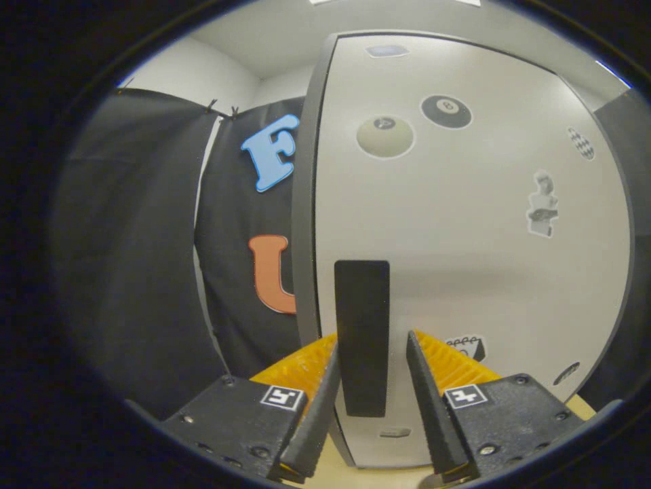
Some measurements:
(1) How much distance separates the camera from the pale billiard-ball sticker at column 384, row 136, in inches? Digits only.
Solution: 5.9
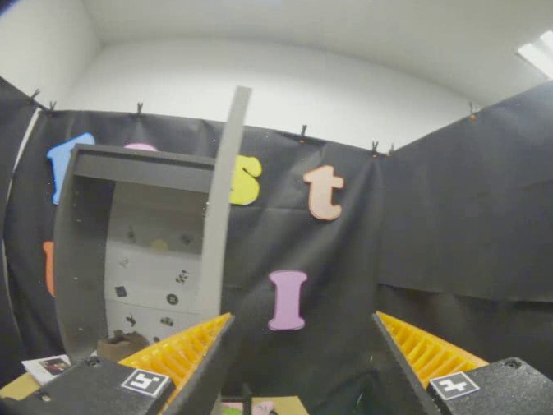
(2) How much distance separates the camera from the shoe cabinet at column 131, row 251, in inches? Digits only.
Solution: 28.5
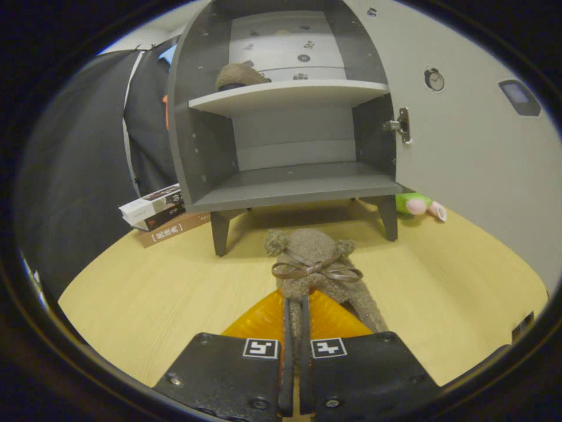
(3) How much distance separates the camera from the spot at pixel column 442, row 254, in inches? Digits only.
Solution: 8.6
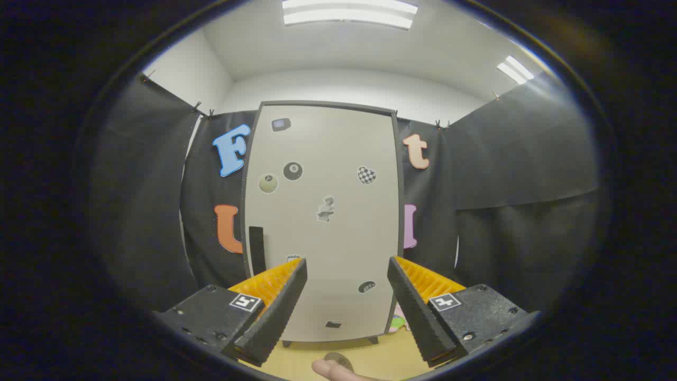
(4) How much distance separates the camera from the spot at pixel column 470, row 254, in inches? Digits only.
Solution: 30.3
